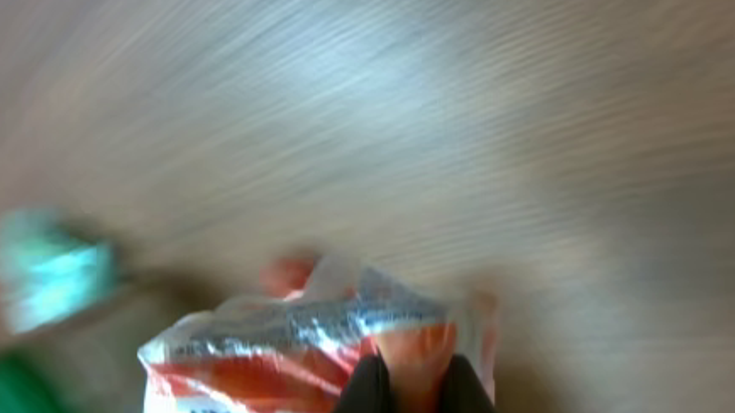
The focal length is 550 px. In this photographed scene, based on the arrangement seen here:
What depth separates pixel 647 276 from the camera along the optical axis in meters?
0.143

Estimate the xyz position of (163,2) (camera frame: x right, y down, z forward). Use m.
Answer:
(-0.076, -0.076, 0.208)

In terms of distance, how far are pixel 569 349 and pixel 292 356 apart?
0.098m

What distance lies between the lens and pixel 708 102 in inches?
4.64

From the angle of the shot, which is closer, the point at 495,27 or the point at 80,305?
the point at 495,27

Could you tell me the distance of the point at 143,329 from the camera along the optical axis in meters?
0.269

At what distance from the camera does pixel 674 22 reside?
0.115 meters

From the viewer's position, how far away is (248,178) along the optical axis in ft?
0.725

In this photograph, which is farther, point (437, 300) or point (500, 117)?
point (437, 300)

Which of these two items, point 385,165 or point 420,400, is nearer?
point 420,400

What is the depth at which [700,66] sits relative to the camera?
11.6cm

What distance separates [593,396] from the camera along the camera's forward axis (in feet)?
0.557

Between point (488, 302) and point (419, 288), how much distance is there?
26 mm

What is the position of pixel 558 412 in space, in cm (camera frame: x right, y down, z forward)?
(6.4, 6.8, 18.0)

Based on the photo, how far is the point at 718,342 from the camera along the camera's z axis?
0.458 feet

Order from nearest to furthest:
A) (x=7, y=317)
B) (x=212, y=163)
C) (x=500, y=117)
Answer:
1. (x=500, y=117)
2. (x=212, y=163)
3. (x=7, y=317)

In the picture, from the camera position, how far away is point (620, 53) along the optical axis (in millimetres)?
124

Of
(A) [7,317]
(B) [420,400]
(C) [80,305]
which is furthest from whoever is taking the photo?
(A) [7,317]

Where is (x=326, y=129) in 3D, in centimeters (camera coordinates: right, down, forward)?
(-1.4, -2.6, 18.7)

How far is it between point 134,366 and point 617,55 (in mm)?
236

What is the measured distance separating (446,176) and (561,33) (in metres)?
0.055

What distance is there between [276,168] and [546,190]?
0.103m

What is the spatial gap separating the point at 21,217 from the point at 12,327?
0.474ft
